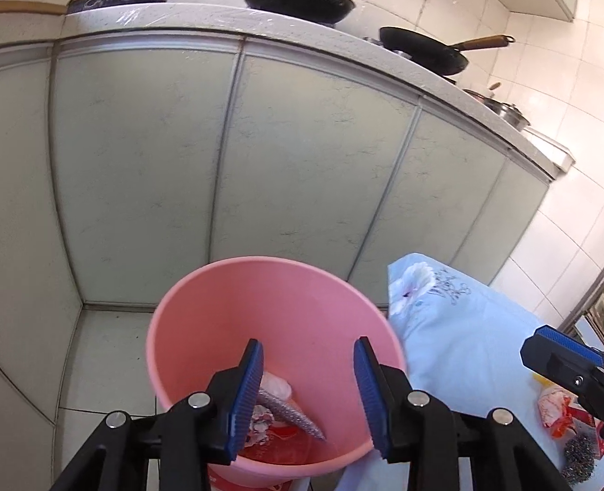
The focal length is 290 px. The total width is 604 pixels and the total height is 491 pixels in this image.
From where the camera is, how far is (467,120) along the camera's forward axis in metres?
0.598

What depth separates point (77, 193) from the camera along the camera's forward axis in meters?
0.473

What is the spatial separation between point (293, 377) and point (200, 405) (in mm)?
341

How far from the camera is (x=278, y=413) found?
1.038ft

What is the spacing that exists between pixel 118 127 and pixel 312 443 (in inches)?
24.51

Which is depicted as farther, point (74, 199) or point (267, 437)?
point (74, 199)

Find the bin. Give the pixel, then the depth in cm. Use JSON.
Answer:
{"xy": [201, 312], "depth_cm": 27.3}

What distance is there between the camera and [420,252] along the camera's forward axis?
0.846m

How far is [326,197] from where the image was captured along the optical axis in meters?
0.654

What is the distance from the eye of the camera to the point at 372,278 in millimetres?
865

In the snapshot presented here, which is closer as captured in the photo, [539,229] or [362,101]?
[362,101]

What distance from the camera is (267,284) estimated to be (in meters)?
0.319

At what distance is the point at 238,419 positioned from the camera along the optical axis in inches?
2.84

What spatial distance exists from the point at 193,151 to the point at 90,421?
0.646m

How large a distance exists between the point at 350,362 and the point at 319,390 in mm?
80

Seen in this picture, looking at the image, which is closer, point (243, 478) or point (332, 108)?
point (243, 478)

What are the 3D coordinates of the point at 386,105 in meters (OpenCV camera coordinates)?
(0.178, -0.305, 0.547)

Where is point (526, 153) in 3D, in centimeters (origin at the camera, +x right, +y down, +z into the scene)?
(72.1, -32.1, 68.9)
